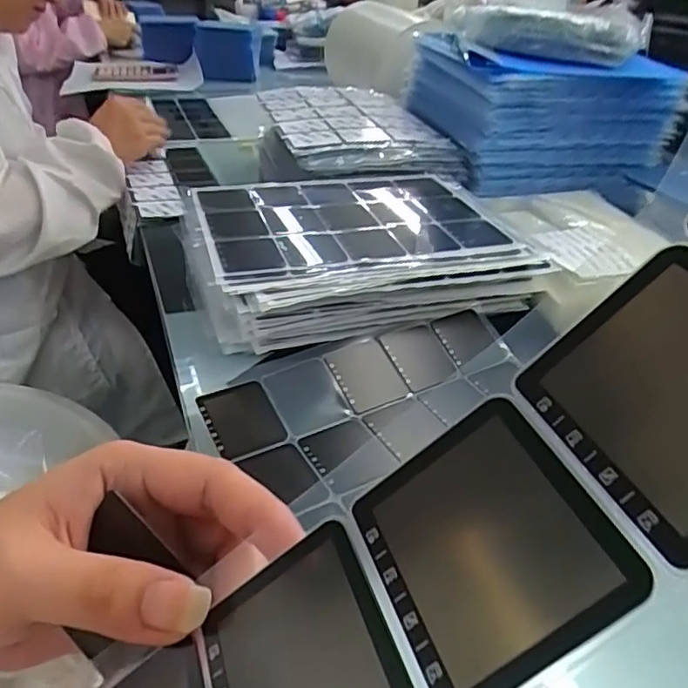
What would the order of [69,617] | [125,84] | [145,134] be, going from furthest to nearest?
1. [125,84]
2. [145,134]
3. [69,617]

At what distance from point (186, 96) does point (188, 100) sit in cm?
1.2

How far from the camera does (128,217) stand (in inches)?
29.35

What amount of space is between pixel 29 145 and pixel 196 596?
0.711 metres

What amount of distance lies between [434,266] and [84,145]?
0.475 meters

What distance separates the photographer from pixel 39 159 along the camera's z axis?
0.700m

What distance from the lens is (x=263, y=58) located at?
1481 millimetres

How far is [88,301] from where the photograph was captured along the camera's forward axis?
2.995ft

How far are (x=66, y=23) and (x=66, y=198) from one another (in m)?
1.074

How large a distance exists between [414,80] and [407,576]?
810 mm

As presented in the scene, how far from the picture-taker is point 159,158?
836 mm

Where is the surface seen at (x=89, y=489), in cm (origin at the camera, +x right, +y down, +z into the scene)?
(-8.2, 4.7, 19.0)

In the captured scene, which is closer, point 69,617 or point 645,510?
point 645,510

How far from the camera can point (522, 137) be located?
659 mm

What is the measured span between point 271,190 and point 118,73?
2.647 ft

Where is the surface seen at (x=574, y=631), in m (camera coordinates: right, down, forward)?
(0.044, 0.055, 0.112)

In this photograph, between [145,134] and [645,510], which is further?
[145,134]

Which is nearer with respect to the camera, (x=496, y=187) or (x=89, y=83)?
(x=496, y=187)

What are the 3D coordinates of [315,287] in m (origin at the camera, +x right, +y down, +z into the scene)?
(-0.022, -0.044, 0.458)

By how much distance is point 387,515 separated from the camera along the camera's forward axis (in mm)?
147

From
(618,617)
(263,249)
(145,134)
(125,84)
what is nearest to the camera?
(618,617)

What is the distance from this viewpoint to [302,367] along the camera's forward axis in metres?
0.455

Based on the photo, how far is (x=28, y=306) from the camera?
84.8 centimetres
